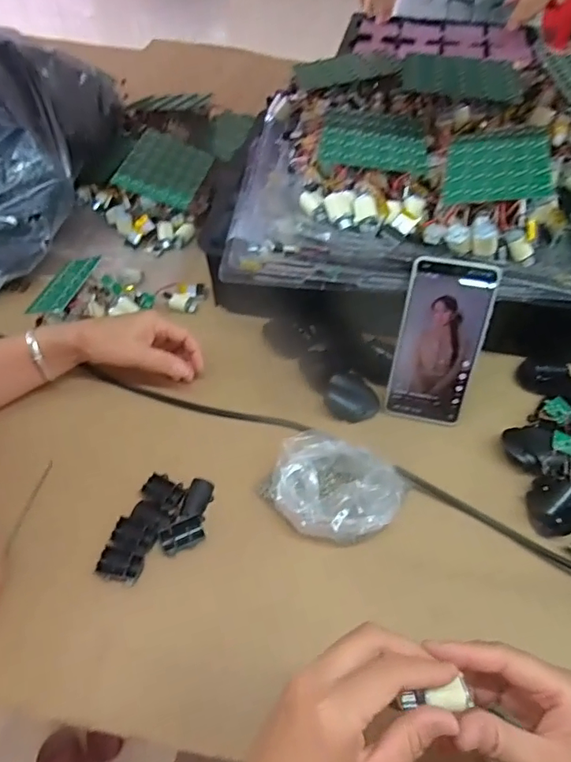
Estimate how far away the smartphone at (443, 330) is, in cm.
49.0
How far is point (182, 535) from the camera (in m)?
0.440
